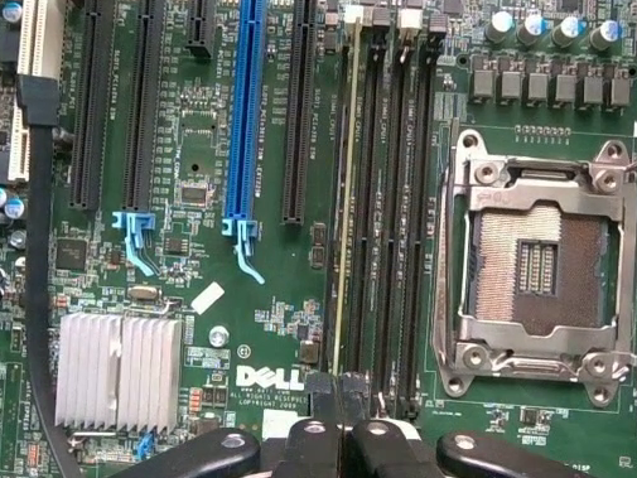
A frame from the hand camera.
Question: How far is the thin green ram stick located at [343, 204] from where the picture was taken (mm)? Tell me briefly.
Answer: Approximately 192 mm.

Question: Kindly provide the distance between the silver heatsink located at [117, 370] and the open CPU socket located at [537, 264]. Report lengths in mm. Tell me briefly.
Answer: About 166 mm.

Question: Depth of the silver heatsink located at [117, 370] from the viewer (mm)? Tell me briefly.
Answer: Looks like 187 mm.

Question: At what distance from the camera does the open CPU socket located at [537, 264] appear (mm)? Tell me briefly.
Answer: Roughly 194 mm from the viewpoint.

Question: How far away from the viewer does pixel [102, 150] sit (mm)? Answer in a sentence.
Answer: The camera is 194 mm from pixel [102, 150].

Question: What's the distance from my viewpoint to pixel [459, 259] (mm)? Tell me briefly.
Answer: 193 mm from the camera.

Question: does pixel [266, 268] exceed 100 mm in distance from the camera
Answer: Yes

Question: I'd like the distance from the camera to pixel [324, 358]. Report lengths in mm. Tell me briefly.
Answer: Around 194 mm.

